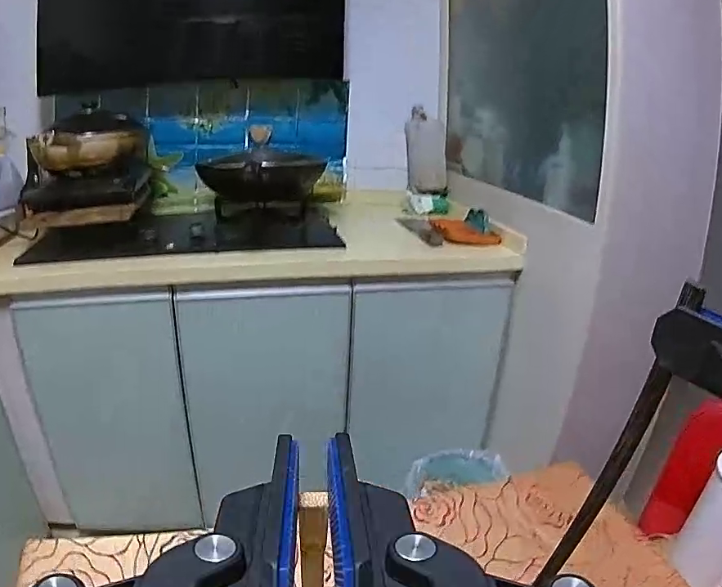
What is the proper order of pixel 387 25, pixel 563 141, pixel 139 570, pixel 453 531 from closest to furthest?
pixel 139 570 → pixel 453 531 → pixel 563 141 → pixel 387 25

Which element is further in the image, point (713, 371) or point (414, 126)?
point (414, 126)

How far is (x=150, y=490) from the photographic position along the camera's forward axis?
111.3 centimetres

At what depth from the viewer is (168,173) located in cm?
138.7

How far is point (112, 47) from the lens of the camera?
111.3 cm

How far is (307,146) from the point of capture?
1.464 m

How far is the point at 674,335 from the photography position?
0.408 feet

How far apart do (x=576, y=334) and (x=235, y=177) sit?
2.567 feet

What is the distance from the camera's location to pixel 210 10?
1.149 metres

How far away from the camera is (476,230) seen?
3.907 ft

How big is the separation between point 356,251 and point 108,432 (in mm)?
706

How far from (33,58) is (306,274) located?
3.577 feet

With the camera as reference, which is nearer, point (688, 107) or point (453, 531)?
point (453, 531)

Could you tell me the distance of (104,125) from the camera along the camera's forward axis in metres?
1.014

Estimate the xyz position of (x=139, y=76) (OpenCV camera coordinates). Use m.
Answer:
(-0.574, -0.594, 1.168)

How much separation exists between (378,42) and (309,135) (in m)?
0.360

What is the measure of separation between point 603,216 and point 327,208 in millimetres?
820

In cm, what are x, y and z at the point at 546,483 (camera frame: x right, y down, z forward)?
(23.2, 22.6, 55.6)

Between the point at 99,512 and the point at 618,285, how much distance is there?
4.373 feet

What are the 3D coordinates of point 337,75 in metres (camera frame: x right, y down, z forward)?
(-0.054, -0.605, 1.307)

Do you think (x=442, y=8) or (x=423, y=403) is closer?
(x=423, y=403)

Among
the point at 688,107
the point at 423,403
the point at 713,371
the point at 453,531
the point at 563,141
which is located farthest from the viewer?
the point at 423,403

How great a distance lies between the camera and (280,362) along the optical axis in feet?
3.491
